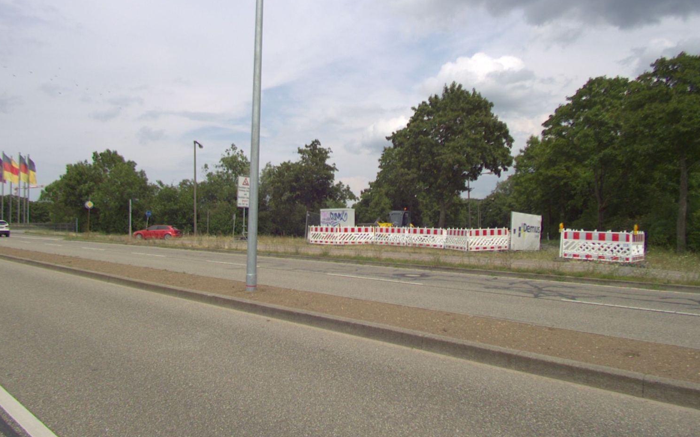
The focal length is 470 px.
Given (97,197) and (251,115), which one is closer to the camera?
(251,115)

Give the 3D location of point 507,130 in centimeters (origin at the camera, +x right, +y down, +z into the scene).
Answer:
(1329, -728, 4039)

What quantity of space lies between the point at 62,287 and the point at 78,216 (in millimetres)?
52648

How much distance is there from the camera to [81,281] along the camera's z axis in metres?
10.8

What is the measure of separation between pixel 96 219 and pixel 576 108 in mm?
52235

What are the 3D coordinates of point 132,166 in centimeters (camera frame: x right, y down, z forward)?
(-2734, -634, 5679)

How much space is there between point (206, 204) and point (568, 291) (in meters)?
55.5

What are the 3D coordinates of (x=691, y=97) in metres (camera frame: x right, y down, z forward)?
(19.07, -6.61, 27.35)

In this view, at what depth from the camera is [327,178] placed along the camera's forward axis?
47.0 meters

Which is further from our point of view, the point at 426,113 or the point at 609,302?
the point at 426,113

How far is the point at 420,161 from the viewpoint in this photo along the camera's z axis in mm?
41850

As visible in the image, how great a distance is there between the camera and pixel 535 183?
53.7m

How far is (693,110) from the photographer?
27911 mm

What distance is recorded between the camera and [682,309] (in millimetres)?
8113

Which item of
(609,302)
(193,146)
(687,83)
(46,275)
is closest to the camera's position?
(609,302)

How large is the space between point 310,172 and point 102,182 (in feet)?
82.0

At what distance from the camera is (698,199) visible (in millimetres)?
31001

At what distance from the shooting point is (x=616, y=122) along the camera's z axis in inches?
1431

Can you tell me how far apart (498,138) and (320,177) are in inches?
670

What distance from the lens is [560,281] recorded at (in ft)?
41.5

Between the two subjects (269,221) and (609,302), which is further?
(269,221)

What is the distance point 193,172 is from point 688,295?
33243 mm

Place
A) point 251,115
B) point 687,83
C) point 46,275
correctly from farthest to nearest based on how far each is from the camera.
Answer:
point 687,83 > point 46,275 > point 251,115
